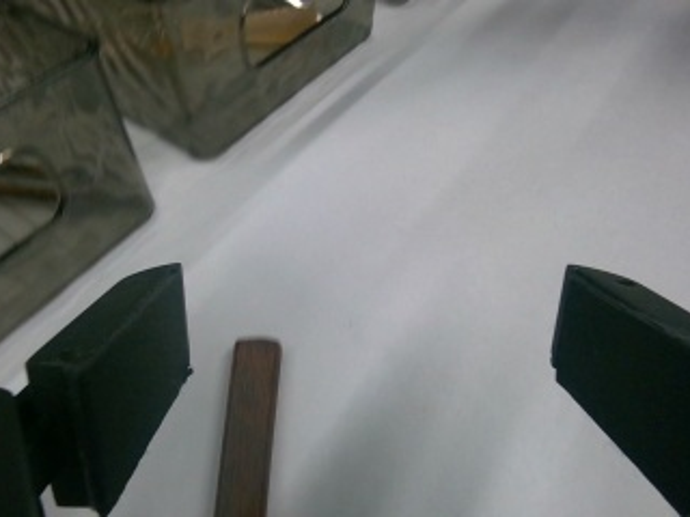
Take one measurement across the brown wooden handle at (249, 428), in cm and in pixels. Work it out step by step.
Actual size ~ 1.5 cm
Opposite edges: (225, 426), (272, 430)
Apparent size = sqrt((272 - 225)**2 + (430 - 426)**2) = 47 px
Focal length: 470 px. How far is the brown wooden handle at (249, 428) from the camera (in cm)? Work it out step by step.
Depth = focal length * actual size / apparent size = 470 * 1.5 / 47 = 15.0 cm
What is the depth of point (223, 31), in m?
0.188
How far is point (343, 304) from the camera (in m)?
0.182
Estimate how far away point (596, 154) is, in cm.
23.4
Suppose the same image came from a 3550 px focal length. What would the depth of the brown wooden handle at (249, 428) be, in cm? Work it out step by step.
Depth = focal length * actual size / apparent size = 3550 * 1.5 / 47 = 113.3 cm
